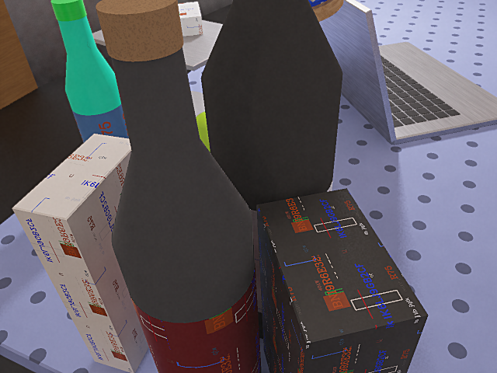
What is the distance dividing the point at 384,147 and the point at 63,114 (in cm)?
222.0

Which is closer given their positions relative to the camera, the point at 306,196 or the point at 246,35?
the point at 246,35

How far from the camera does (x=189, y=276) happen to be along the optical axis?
201 millimetres

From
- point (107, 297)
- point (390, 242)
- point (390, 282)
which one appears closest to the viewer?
point (390, 282)

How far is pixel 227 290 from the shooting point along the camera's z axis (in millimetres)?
220

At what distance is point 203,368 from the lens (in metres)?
0.25

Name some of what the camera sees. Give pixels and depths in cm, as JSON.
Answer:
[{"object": "bottle", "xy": [88, 75], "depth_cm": 45.7}]

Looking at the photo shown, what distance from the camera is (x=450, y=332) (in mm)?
374

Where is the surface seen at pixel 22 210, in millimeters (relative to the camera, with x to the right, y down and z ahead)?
(-136, 14, 254)

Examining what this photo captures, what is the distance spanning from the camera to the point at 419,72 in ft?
2.47

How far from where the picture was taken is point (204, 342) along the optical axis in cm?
23.7

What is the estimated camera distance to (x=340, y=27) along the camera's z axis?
57.1 centimetres

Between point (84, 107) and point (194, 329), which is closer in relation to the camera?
point (194, 329)

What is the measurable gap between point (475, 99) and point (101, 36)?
591 millimetres

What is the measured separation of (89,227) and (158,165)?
0.11m

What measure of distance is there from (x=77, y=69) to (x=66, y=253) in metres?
0.26

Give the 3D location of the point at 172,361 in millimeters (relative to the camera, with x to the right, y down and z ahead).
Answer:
(-45, 105, 253)

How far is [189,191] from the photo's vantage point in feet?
0.63
